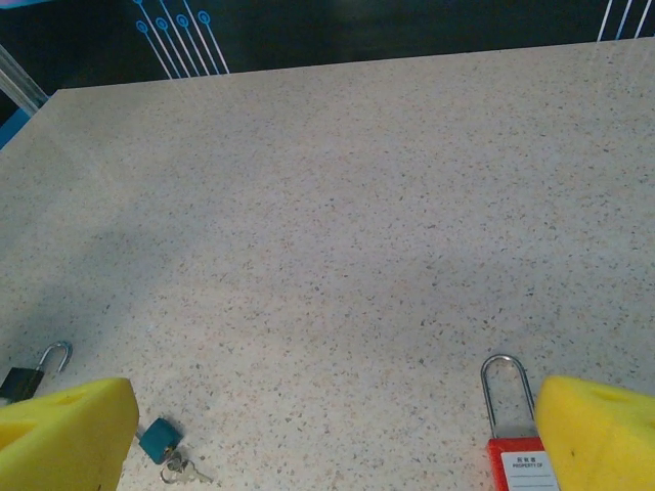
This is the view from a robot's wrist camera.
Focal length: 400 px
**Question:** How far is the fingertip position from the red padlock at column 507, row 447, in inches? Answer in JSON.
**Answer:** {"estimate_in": 8.1}

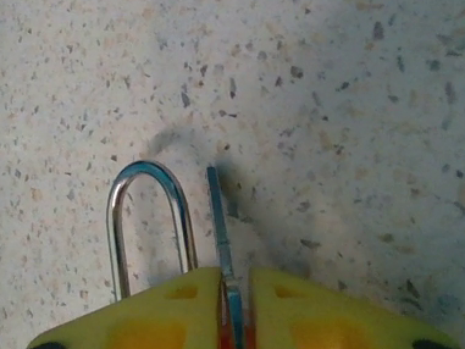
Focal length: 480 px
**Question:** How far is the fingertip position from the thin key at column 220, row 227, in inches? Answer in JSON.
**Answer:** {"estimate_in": 0.6}

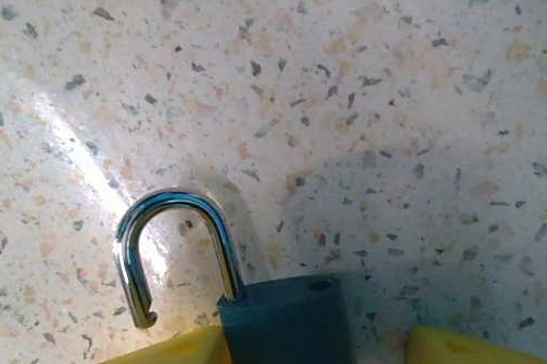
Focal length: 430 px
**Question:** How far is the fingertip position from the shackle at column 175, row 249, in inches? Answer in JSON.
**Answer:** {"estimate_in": 1.5}

